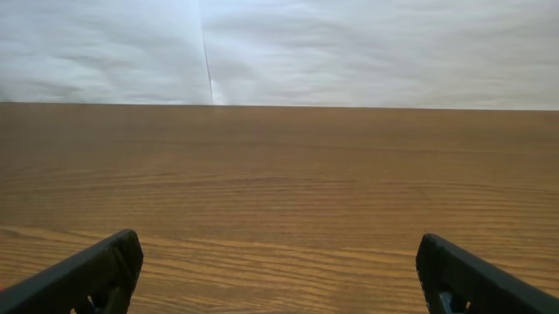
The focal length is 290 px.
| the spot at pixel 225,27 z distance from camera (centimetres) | 55.3 |
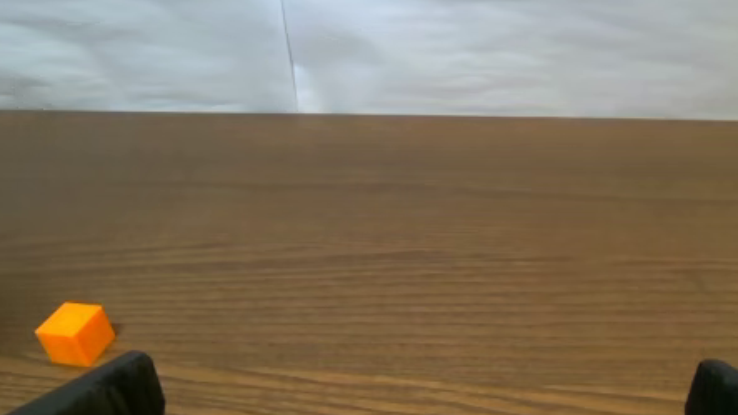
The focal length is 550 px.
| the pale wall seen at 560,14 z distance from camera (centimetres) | 54.0 |
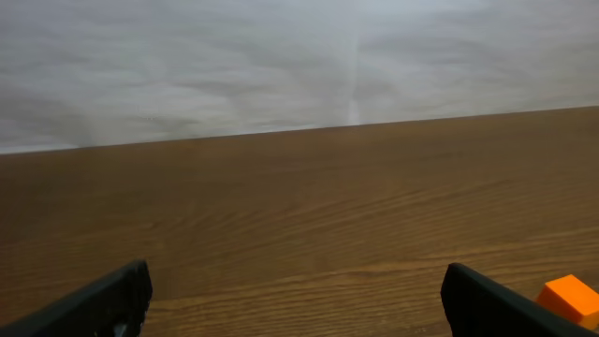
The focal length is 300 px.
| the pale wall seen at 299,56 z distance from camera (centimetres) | 58.2 |
